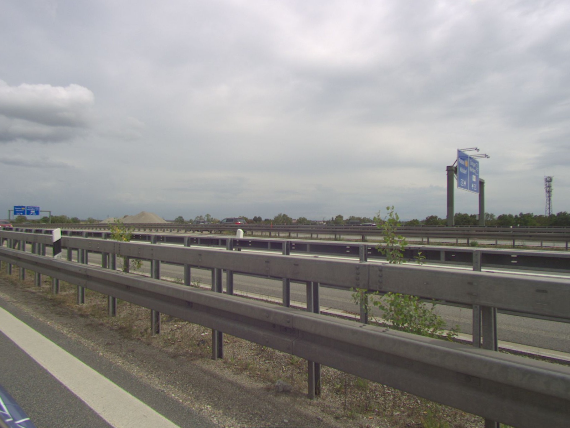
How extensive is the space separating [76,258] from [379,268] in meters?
11.0

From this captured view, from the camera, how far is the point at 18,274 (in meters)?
9.03

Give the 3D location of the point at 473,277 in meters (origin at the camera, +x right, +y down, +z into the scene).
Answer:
(4.52, 1.48, 8.67)

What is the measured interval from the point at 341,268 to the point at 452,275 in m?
2.85

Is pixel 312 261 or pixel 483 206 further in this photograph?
pixel 483 206

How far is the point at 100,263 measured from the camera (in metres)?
11.7

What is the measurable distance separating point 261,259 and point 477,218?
45353 millimetres

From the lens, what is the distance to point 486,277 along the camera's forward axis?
28.0 ft

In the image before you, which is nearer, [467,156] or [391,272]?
[391,272]

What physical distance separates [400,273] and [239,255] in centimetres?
638

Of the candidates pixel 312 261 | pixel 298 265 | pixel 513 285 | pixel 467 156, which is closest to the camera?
pixel 513 285

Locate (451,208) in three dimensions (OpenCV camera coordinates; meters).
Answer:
(17.35, -0.52, 37.53)

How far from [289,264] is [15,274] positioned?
7.40 m

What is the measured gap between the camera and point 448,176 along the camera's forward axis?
37.8 metres

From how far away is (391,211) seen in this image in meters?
3.97

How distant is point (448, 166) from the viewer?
124 feet

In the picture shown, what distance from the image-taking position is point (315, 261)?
39.2 feet

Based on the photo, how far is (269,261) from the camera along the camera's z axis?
1182cm

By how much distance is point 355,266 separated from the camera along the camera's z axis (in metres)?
10.5

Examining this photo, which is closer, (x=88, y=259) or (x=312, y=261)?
(x=312, y=261)

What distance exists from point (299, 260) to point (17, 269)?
868cm

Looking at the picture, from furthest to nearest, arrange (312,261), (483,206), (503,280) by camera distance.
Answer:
(483,206) > (312,261) > (503,280)

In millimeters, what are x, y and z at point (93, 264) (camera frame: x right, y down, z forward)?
(-6035, 1542, 11026)
